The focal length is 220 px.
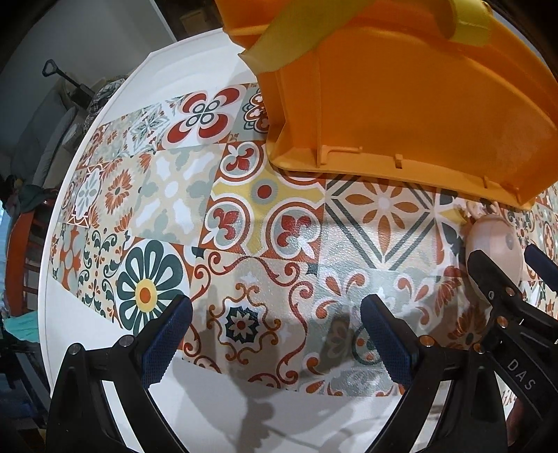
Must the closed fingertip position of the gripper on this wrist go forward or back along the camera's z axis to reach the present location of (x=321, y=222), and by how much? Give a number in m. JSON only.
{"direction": "forward", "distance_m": 0.019}

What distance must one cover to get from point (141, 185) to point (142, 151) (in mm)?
55

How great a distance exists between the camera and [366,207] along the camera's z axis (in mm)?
147

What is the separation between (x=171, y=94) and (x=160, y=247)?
0.23 m

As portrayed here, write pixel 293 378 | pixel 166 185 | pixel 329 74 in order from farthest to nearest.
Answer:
1. pixel 166 185
2. pixel 293 378
3. pixel 329 74

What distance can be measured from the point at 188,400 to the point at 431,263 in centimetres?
22.2

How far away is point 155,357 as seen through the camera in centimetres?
6.7

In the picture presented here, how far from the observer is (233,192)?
0.550 ft

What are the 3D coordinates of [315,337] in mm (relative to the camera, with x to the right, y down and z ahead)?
(26, 67, 130)

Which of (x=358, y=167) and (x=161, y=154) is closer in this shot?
(x=358, y=167)

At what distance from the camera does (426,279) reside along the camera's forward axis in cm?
12.5

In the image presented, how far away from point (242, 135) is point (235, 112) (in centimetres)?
3.9

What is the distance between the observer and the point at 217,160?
0.591 ft

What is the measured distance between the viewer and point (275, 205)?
0.521 feet

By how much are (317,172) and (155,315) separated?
179mm

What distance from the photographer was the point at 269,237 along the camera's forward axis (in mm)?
153

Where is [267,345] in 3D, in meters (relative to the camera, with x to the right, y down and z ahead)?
(-0.006, 0.074, 0.134)

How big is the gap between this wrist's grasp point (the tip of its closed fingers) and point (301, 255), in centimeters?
3.2

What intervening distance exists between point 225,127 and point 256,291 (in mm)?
159

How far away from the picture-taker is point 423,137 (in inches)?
4.08

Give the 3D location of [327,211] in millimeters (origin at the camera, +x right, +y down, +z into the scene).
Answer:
(36, -19, 151)

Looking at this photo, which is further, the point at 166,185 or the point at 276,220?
the point at 166,185

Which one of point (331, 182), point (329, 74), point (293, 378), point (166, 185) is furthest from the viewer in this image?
point (166, 185)

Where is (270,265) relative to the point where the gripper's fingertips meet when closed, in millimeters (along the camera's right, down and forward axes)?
(-4, -15, 17)

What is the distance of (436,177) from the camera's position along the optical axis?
0.13m

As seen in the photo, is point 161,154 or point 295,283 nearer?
point 295,283

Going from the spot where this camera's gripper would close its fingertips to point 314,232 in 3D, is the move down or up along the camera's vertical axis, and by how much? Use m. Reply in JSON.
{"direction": "up", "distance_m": 0.038}
